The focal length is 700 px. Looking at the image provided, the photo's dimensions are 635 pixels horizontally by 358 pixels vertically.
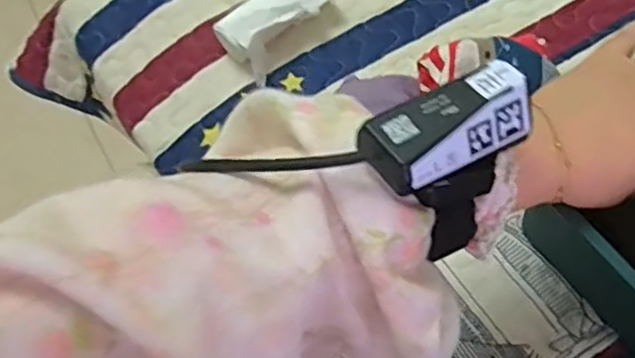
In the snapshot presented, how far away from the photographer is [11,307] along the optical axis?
0.742ft

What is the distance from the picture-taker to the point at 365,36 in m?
0.55

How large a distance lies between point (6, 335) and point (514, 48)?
341 millimetres

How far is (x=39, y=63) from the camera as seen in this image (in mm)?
668

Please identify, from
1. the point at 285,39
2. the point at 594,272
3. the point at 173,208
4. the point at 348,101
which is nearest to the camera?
the point at 173,208

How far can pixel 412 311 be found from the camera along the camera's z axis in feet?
0.93

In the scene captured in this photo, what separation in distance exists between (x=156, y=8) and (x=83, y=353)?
41.9 centimetres

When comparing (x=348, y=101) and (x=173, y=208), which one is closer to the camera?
(x=173, y=208)

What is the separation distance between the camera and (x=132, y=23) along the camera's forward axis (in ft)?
1.96

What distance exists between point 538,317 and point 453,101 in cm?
22.9

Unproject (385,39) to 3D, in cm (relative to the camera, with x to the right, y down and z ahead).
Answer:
(5.5, -10.9, 54.1)

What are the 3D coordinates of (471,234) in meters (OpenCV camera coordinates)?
(0.071, 0.025, 0.310)

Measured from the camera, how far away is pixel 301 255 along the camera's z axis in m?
0.26

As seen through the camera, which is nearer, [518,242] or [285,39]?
[518,242]

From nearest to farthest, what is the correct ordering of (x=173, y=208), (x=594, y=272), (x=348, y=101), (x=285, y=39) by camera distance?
(x=173, y=208) → (x=348, y=101) → (x=594, y=272) → (x=285, y=39)

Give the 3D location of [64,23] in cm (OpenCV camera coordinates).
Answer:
(-21.3, -13.5, 63.4)

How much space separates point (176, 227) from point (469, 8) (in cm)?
36.5

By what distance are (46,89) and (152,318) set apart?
0.50 meters

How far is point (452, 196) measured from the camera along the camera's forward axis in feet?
0.94

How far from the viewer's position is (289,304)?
0.857 feet

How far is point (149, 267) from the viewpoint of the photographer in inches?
9.74

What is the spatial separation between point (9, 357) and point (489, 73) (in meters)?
0.19
